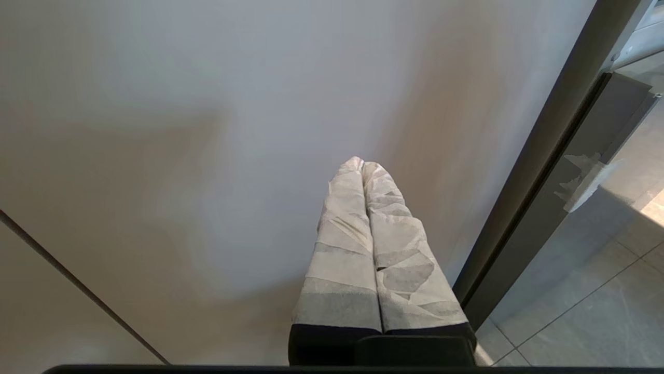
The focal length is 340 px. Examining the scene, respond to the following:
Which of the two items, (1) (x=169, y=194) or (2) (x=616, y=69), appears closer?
(1) (x=169, y=194)

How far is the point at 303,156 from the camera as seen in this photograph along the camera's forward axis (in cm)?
27.4

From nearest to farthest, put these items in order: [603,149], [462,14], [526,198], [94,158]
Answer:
[94,158], [462,14], [603,149], [526,198]

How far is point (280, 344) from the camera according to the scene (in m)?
0.527

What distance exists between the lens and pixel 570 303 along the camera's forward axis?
1.004 m

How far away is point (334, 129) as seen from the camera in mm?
271

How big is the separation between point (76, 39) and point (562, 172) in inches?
21.76

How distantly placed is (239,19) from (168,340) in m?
0.334

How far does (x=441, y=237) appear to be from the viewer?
539 mm

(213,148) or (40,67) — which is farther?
(213,148)

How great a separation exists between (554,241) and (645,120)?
254 millimetres

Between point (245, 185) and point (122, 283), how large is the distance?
130 mm

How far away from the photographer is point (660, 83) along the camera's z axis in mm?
362

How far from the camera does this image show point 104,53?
6.44 inches

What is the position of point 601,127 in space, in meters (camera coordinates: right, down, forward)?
(0.335, -0.082, 0.413)

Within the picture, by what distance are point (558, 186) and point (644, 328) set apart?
836 millimetres

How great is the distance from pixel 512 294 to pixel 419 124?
585mm

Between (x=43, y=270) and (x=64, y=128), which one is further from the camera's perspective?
(x=43, y=270)

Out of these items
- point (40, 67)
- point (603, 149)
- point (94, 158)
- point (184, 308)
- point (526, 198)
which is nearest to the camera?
point (40, 67)

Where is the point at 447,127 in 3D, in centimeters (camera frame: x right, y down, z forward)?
(11.9, -6.7, 34.5)

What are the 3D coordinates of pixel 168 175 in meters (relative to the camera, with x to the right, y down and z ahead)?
(-0.110, -0.011, 0.227)

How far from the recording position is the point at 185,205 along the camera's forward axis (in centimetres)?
25.1

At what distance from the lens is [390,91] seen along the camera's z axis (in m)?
0.273
